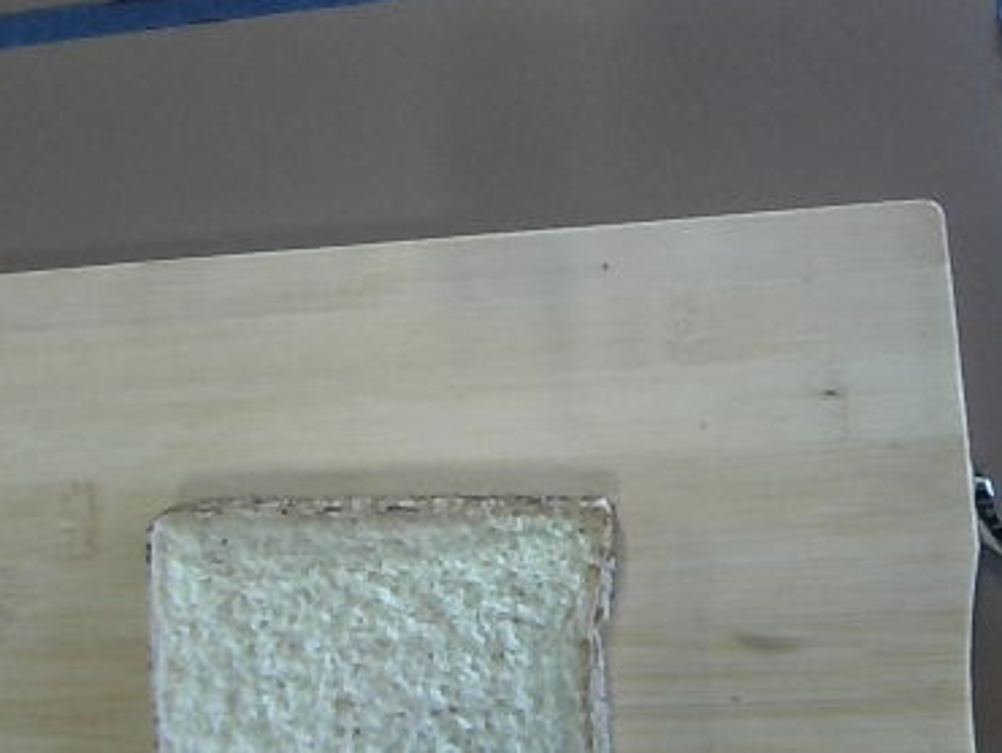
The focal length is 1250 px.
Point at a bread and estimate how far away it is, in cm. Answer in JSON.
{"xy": [380, 667], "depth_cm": 29.1}
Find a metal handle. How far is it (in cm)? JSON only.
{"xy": [995, 537], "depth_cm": 29.4}
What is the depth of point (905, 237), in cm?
29.9
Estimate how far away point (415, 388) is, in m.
0.309
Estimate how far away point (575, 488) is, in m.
0.300
